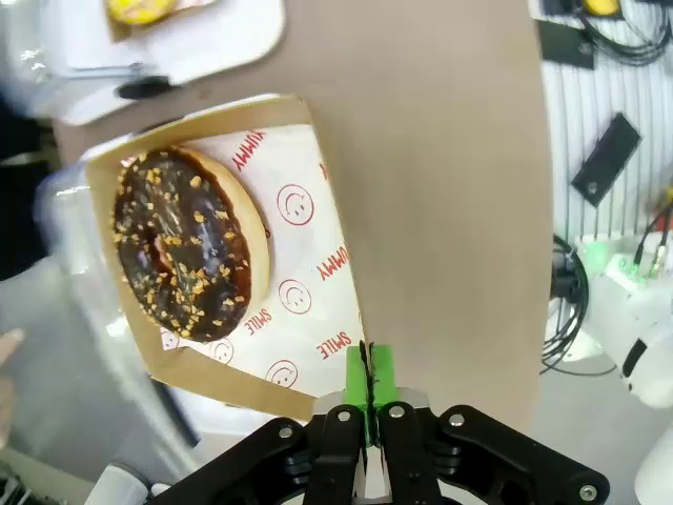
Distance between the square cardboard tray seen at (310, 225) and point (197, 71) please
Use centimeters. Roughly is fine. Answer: Roughly 27 cm.
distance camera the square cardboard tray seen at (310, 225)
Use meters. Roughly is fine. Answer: Depth: 0.16 m.
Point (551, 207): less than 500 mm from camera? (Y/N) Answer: Y.
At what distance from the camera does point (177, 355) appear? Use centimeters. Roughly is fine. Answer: Point (177, 355) sits about 22 cm away.
